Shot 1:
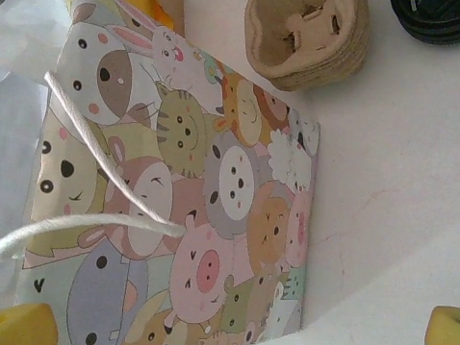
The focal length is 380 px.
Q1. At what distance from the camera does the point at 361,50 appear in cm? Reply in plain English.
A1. Roughly 31.8 centimetres.

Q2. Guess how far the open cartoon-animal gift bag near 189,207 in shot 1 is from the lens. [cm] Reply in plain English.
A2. The depth is 20.1 centimetres.

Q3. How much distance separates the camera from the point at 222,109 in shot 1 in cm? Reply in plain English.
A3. The camera is 23.3 centimetres from the point at 222,109 in shot 1.

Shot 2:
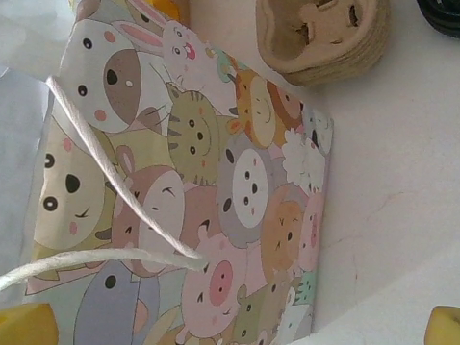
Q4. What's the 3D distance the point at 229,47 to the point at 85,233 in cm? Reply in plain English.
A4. ~38.3 centimetres

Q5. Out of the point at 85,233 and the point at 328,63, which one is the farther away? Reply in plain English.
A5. The farther one is the point at 328,63.

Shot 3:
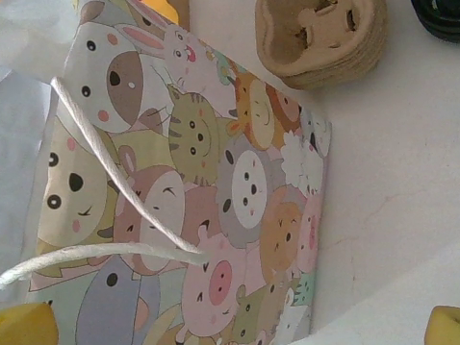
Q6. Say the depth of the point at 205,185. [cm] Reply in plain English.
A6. About 19.8 centimetres from the camera.

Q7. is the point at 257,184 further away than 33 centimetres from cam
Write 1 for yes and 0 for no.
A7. 0

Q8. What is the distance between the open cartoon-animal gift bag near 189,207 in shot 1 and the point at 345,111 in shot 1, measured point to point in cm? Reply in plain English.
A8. Just about 22.8 centimetres.

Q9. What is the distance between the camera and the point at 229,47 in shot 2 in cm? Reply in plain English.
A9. Its depth is about 46.7 centimetres.

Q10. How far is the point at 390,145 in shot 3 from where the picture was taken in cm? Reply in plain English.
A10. Estimated at 33.1 centimetres.

